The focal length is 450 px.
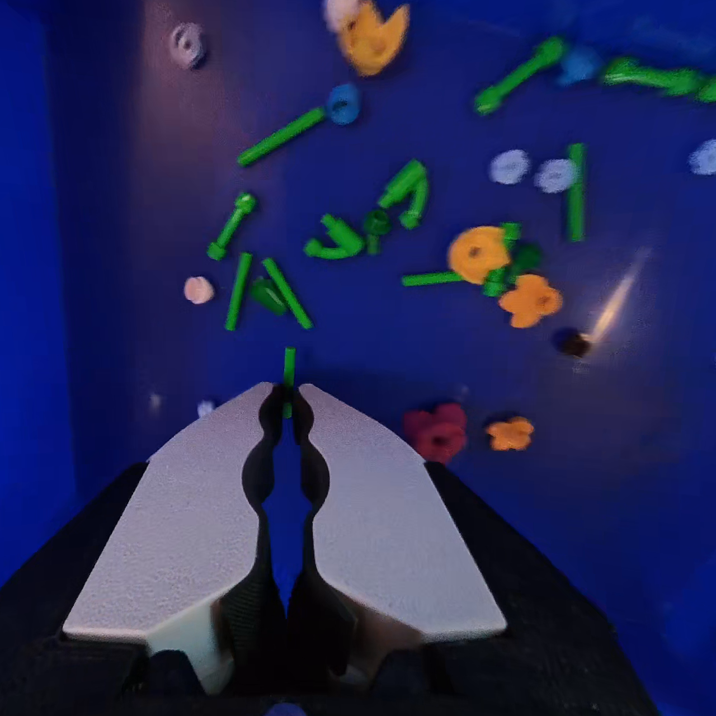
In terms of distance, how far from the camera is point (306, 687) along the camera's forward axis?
15.8 cm

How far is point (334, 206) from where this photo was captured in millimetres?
131

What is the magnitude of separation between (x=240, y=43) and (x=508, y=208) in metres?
0.079

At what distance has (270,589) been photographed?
0.542 feet

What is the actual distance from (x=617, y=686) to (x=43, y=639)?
0.076 meters

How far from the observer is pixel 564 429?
0.167m

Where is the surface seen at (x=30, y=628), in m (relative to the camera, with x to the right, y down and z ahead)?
(-0.046, 0.038, 0.052)

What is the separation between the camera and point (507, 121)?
0.129m

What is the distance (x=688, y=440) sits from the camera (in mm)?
173

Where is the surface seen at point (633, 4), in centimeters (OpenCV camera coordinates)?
(4.9, -6.4, 10.5)

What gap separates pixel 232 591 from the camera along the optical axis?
0.061 metres

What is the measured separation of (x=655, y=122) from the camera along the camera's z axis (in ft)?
0.438

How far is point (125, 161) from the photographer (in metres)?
0.122

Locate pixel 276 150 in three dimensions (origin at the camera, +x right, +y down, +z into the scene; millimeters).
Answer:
(-23, -53, 125)
